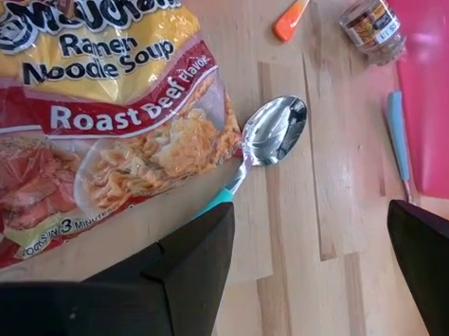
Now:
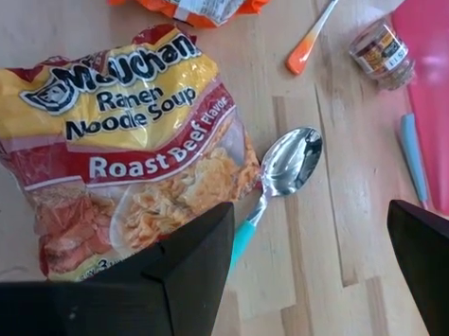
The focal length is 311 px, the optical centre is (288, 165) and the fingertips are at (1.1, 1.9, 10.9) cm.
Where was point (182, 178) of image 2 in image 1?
[156, 136]
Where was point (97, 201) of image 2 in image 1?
[59, 154]
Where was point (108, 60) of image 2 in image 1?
[74, 0]
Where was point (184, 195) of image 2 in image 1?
[157, 155]
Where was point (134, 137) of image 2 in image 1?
[102, 88]
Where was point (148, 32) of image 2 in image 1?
out of view
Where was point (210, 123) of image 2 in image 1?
[189, 81]
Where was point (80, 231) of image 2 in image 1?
[40, 186]
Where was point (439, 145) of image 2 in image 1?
[424, 126]
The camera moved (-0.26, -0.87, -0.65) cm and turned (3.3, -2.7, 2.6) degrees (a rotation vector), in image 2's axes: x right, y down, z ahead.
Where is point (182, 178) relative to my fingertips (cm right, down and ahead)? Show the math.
Same point in image 1: (156, 136)
Lens distortion: small
With the camera's turn undone = (156, 136) rotated by (-3.3, 2.7, -2.6) degrees = (173, 160)
Parallax in y = 160 - 178 = -18 px
Pixels from centre = 160 - 165 = -5 px
Depth = (focal length · move down - pixels from centre · move ahead) / parallax = (311 · (-0.87) - (-5) · (-0.65)) / (-18) = (-270.57 - 3.25) / (-18) = -273.82 / (-18) = 15.2 cm
Right of the camera = (x - centre x) · depth / focal length = (182 - 288) · 15.2 / 311 = -5.2 cm
Down from the camera = (y - centre y) · depth / focal length = (178 - 165) · 15.2 / 311 = 0.6 cm
Offset = (right, down, depth) - fingertips = (-5.2, 0.6, 15.2) - (1.1, 1.9, 10.9) = (-6.3, -1.3, 4.3) cm
Between the fingers? no
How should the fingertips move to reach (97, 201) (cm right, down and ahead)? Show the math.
Same point in image 1: (59, 154)
Lens distortion: small
With the camera's turn undone = (59, 154) rotated by (-3.3, 2.7, -2.6) degrees = (81, 182)
Parallax in y = 182 - 201 = -19 px
Pixels from centre = 182 - 165 = 17 px
Depth = (focal length · move down - pixels from centre · move ahead) / parallax = (311 · (-0.87) - 17 · (-0.65)) / (-19) = (-270.57 - (-11.05)) / (-19) = -259.52 / (-19) = 13.7 cm
Right of the camera ≈ -8.6 cm
Down from the camera ≈ 1.6 cm
Offset = (right, down, depth) - fingertips = (-8.6, 1.6, 13.7) - (1.1, 1.9, 10.9) = (-9.7, -0.3, 2.8) cm
Between the fingers? no
